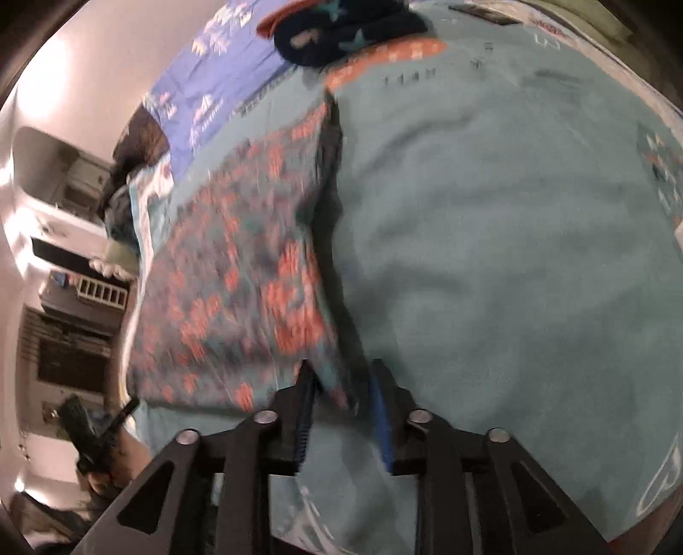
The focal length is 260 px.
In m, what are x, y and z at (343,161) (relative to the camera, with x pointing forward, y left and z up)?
(0.167, 0.000, 0.098)

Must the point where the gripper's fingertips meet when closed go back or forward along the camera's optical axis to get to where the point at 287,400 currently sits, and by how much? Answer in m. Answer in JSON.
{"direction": "back", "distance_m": 0.042}

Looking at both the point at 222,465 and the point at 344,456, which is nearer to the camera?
the point at 222,465

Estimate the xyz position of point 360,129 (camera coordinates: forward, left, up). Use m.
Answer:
(0.167, -0.013, 0.128)

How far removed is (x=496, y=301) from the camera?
0.315 ft

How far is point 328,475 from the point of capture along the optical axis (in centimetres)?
11.8

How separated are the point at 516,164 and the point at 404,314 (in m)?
0.10

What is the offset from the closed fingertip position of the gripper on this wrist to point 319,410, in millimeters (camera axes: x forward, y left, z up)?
(1, 14, -21)

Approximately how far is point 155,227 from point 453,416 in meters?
1.28

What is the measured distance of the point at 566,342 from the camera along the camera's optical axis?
76 millimetres

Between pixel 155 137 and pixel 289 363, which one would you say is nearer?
pixel 289 363

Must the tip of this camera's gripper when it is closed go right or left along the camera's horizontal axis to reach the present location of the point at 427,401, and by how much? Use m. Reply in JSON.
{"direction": "right", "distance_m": 0.034}

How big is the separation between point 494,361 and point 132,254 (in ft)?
5.08

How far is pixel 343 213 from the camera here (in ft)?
0.50

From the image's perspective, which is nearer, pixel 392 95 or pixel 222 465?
pixel 222 465

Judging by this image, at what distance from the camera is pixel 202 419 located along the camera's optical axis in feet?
0.62

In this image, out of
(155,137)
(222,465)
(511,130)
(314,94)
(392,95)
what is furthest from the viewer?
(155,137)

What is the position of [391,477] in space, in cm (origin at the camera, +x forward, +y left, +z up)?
(10.1, -2.2, -8.1)

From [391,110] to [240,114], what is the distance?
1.356 feet

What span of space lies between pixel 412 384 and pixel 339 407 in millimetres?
40

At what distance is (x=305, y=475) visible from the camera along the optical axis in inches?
4.95

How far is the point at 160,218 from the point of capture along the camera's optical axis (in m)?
0.93

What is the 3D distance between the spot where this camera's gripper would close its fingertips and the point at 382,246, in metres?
0.07

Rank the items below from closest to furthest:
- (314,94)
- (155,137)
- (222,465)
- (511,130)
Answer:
1. (222,465)
2. (511,130)
3. (314,94)
4. (155,137)

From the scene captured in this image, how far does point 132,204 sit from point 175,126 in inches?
17.72

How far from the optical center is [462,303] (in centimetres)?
10.4

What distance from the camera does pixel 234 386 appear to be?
0.16 metres
